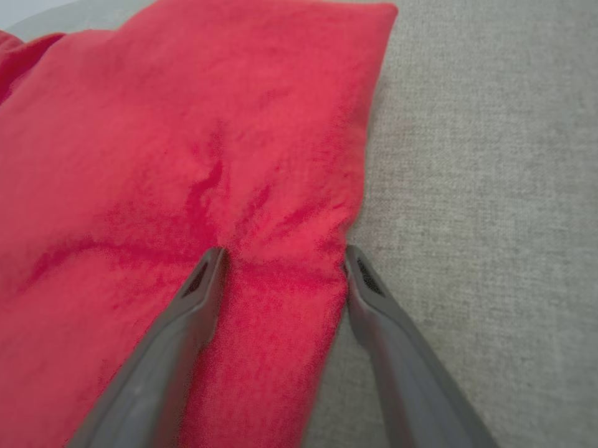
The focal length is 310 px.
farther from viewpoint the spot at pixel 410,107 vs the spot at pixel 410,335: The spot at pixel 410,107.
farther from viewpoint the garment at 144,186 vs the spot at pixel 382,333: The garment at 144,186.
farther from viewpoint the spot at pixel 504,424 vs the spot at pixel 451,159: The spot at pixel 451,159.
farther from viewpoint the spot at pixel 278,318 vs the spot at pixel 71,78: The spot at pixel 71,78.
the garment at 144,186 / the spot at pixel 504,424 distance: 5 inches.
